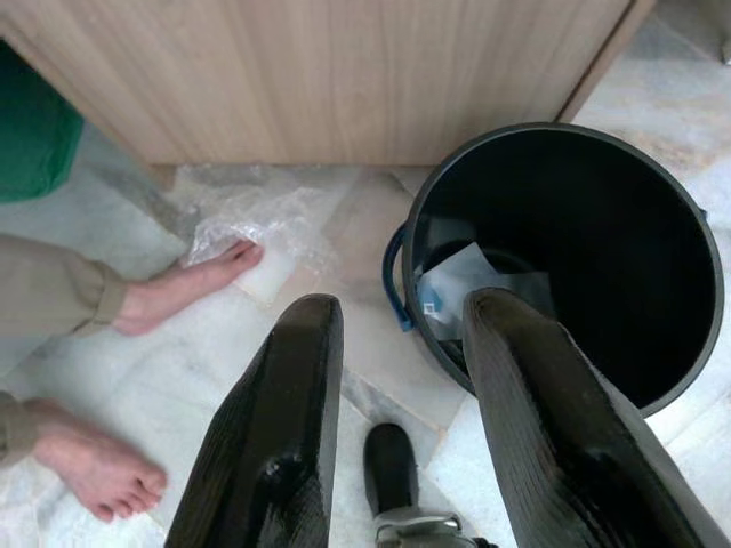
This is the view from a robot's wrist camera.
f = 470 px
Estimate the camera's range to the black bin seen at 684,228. 461 mm
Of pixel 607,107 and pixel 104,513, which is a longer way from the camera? Pixel 607,107
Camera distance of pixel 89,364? 693 mm
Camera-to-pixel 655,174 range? 468 mm
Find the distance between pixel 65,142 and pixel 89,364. 378 mm
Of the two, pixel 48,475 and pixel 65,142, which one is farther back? Pixel 65,142
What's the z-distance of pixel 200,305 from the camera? 707 mm
